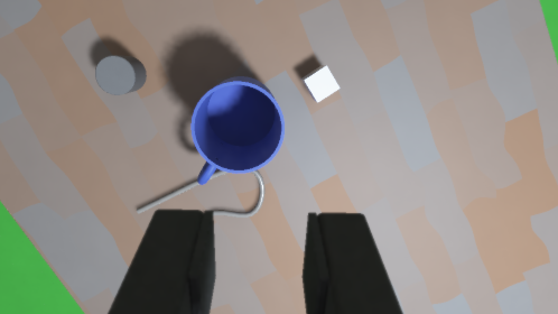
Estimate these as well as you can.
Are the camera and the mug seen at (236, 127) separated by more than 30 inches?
no

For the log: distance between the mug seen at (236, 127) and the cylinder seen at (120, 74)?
about 5.5 inches

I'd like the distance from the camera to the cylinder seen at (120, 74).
about 15.3 inches

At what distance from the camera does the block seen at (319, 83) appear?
about 16.5 inches

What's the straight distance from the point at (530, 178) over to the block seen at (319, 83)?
about 12.5 inches

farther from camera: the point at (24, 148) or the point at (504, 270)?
the point at (504, 270)

